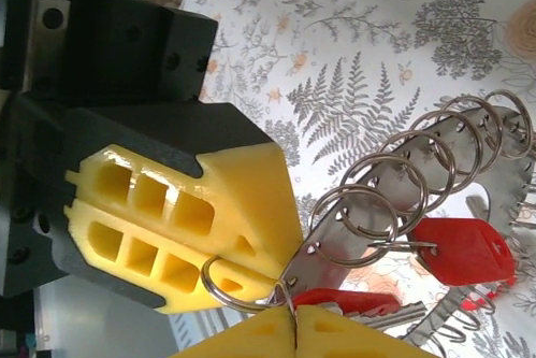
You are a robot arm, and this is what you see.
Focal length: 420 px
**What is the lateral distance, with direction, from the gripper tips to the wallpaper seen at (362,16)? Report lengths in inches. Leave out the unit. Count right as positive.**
+2.5

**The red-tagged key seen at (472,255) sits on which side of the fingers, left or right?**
right

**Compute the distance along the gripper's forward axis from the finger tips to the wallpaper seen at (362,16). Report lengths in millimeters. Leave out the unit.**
308

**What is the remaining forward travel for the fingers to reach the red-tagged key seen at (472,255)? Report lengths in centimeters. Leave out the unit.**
4.2

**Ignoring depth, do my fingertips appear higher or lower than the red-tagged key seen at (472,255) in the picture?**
lower

